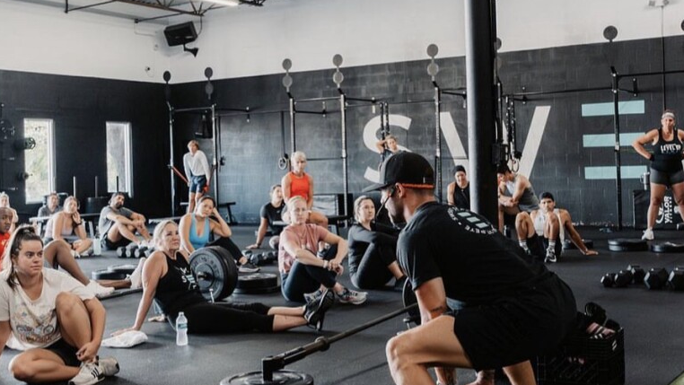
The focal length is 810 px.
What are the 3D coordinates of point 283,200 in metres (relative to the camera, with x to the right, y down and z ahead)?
(-0.69, 0.09, 9.43)

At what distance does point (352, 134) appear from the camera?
12781 mm

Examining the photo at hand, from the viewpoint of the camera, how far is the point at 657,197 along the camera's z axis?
334 inches

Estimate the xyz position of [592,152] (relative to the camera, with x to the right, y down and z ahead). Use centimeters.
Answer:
(331, -53, 1083)

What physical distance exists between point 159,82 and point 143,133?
105 cm

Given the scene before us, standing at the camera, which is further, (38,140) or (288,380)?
(38,140)

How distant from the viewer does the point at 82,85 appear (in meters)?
13.2

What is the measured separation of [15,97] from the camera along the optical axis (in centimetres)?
1216

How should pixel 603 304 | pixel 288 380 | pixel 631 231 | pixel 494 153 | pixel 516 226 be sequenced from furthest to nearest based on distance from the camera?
1. pixel 631 231
2. pixel 516 226
3. pixel 603 304
4. pixel 494 153
5. pixel 288 380

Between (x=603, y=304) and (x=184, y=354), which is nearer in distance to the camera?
(x=184, y=354)

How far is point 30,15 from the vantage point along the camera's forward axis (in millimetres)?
12422

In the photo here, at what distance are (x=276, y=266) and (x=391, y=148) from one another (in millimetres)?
2739

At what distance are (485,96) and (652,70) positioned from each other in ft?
23.2

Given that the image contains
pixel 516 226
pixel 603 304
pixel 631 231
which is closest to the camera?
pixel 603 304

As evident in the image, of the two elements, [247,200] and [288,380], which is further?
[247,200]

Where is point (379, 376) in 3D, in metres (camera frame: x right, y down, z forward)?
(0.17, 0.86, 3.78)

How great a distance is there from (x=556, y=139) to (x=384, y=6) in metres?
3.43

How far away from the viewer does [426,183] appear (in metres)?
2.51

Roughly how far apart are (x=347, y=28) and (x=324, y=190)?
8.55 ft

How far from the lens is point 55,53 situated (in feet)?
42.0

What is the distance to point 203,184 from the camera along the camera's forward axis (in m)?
12.2

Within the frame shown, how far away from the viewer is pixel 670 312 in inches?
202

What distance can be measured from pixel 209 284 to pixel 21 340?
1.83 metres
